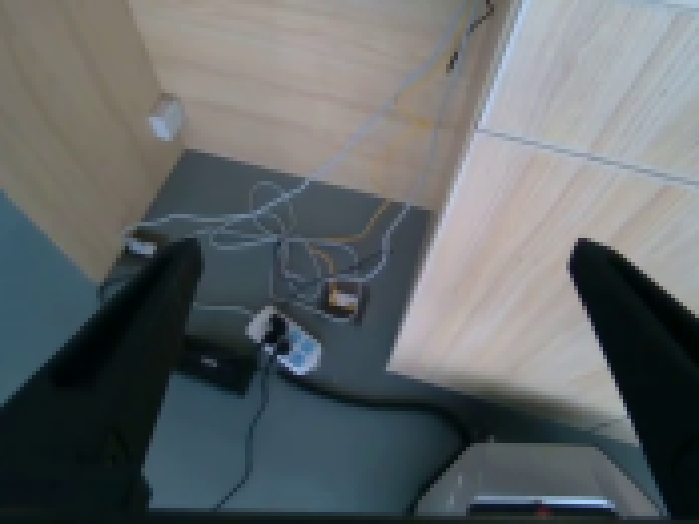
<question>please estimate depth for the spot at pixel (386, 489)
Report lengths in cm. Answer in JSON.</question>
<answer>{"value_cm": 96.3}</answer>
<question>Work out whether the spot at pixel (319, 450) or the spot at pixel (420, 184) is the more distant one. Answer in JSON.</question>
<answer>{"value": "spot at pixel (420, 184)"}</answer>
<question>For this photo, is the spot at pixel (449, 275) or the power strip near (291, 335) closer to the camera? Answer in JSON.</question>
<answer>{"value": "spot at pixel (449, 275)"}</answer>
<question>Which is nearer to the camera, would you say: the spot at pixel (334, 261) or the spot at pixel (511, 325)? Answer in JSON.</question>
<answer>{"value": "spot at pixel (511, 325)"}</answer>
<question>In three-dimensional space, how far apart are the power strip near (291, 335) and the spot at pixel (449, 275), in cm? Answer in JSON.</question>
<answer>{"value_cm": 52.8}</answer>
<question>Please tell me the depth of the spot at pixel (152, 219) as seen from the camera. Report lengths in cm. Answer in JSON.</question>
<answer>{"value_cm": 119.5}</answer>
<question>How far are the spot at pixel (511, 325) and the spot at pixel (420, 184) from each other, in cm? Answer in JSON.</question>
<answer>{"value_cm": 54.4}</answer>
